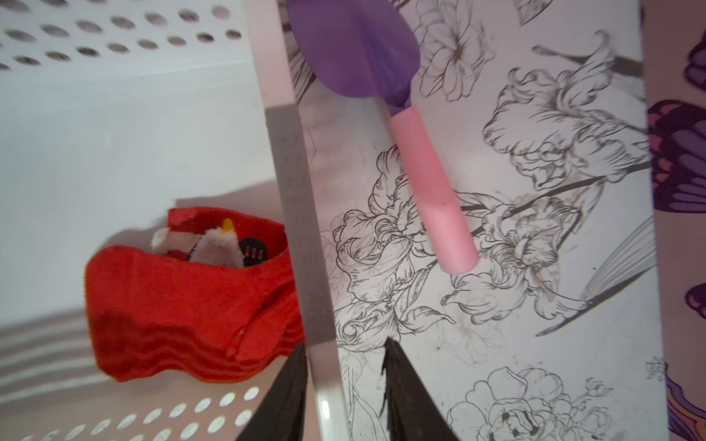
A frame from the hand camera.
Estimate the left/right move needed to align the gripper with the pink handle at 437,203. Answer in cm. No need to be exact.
About 5 centimeters to the right, I think.

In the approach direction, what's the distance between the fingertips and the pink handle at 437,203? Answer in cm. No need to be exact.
Around 7 centimeters to go.

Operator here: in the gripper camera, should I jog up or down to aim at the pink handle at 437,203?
Nudge it up.

